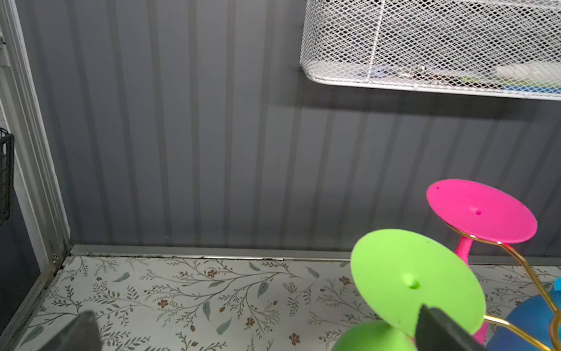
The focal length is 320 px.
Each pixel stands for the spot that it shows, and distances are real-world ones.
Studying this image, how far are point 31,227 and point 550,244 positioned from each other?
101.8 centimetres

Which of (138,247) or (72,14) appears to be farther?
(138,247)

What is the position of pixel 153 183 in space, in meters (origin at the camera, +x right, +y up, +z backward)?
(-0.232, -0.013, -0.578)

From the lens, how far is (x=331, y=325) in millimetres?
536

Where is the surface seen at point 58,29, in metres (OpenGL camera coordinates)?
(-0.323, 0.198, -0.430)

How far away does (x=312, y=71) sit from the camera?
377 millimetres

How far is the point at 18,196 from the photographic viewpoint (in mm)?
509

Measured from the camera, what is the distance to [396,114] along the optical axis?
549mm

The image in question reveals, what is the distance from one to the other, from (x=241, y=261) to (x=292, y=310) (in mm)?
126

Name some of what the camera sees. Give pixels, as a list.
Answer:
- hanging green glass [416, 283]

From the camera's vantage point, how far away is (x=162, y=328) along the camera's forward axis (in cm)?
49.7

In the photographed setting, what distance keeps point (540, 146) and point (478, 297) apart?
54.4 centimetres

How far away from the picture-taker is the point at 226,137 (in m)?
0.543

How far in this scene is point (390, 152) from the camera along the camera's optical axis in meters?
0.587

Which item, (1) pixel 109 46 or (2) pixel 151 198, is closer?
(1) pixel 109 46

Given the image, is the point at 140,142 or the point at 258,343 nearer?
the point at 258,343

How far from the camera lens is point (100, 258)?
1.913ft

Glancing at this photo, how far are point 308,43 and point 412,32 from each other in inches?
4.69
